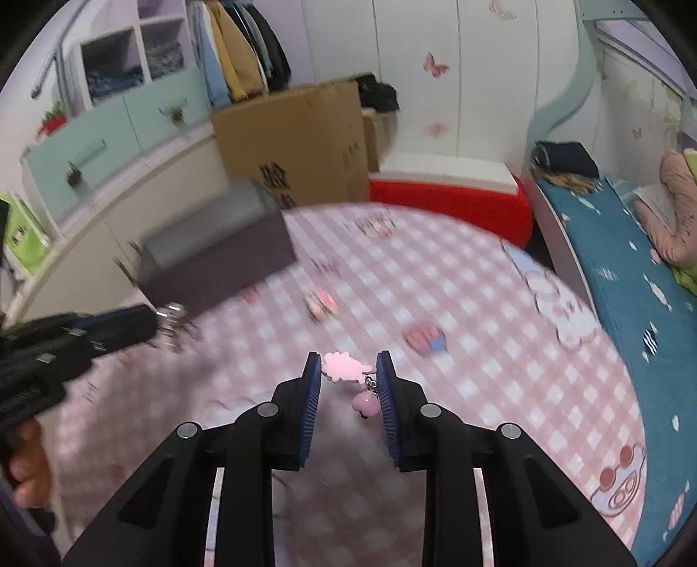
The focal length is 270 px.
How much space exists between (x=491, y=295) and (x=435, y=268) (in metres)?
0.056

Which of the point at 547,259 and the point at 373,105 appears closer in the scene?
the point at 373,105

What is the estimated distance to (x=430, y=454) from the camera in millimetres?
66

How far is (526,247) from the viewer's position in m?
1.156

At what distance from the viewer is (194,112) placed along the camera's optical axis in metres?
0.725

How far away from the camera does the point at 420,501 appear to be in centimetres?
11.2

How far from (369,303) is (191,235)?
21.1 cm

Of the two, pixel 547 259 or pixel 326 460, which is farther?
pixel 547 259

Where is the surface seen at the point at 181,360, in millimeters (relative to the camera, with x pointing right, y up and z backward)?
(-146, -59, -195)

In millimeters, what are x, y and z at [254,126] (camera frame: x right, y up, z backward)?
(-301, 521, -691)

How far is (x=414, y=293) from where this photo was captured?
0.215m

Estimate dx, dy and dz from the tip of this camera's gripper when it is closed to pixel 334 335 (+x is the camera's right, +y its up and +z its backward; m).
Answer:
(-0.013, 0.005, -0.068)

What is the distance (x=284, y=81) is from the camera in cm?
101.0

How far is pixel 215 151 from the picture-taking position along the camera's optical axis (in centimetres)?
80.2

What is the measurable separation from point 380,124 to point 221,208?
1.080m

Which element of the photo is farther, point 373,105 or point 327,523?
point 373,105

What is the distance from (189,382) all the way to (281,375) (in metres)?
0.082

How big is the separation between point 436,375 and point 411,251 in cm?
12.6

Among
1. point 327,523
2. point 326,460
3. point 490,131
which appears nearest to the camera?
point 327,523

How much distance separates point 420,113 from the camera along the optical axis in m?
1.123

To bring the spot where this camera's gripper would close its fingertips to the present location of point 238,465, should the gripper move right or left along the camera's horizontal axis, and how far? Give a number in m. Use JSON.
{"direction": "left", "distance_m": 0.030}

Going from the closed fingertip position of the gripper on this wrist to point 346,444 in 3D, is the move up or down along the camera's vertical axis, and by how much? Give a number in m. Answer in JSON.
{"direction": "down", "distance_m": 0.054}

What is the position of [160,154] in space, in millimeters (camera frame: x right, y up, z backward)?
(-657, 476, -668)

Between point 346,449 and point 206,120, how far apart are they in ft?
3.813

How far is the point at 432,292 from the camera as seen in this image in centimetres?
21.3

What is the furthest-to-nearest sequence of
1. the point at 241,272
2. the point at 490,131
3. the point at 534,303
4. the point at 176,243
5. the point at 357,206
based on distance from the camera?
the point at 490,131 > the point at 357,206 > the point at 176,243 > the point at 241,272 > the point at 534,303

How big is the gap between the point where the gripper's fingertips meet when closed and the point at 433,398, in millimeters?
64
